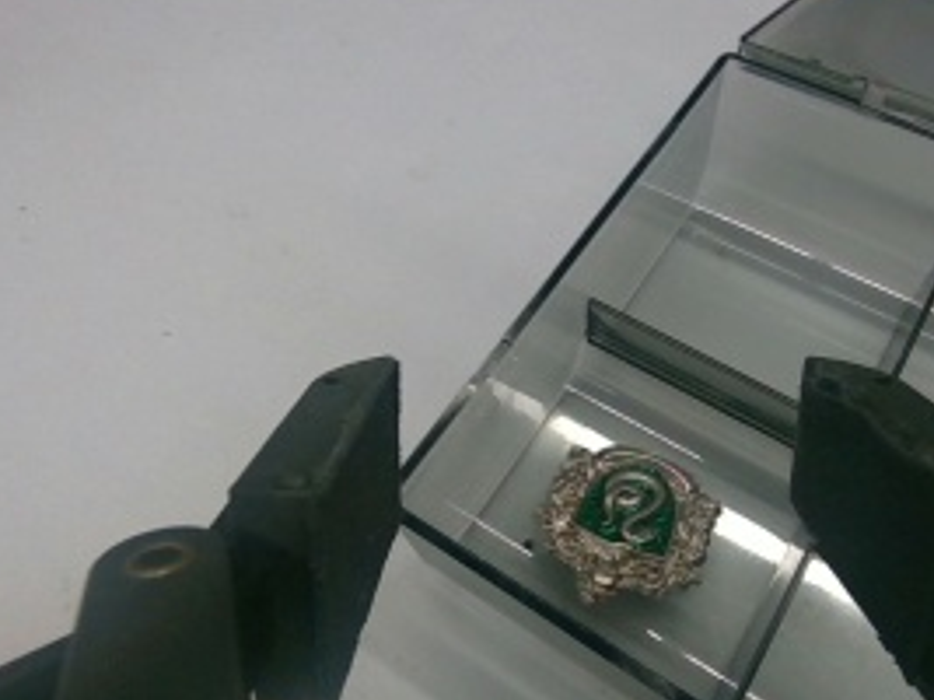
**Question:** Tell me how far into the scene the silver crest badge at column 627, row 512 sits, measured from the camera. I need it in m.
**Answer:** The silver crest badge at column 627, row 512 sits about 0.152 metres away.

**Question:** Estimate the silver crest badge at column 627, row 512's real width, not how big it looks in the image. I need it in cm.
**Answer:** Roughly 3.5 centimetres.

